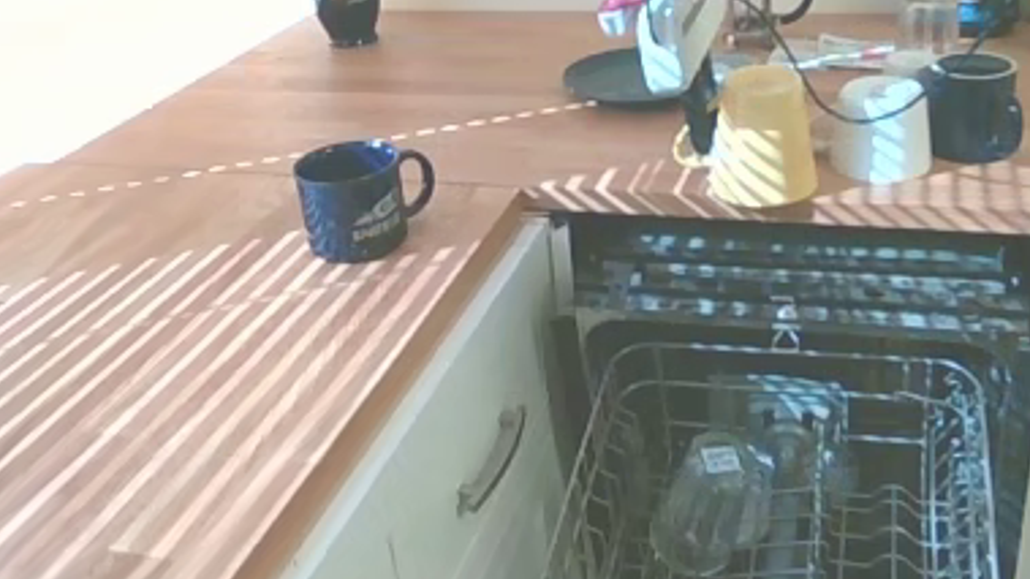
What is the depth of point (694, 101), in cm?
106.6
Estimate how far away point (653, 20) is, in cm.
95.4
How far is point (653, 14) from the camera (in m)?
0.95
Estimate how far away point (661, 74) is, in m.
0.97
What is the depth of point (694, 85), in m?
1.05
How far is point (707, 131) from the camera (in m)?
1.08
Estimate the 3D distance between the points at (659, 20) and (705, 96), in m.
0.13
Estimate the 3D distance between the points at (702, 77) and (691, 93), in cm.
1.9
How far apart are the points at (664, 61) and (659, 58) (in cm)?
0.5
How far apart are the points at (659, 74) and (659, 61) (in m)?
0.01
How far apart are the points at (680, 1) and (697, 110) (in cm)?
13.1
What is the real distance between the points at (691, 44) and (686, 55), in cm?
2.4
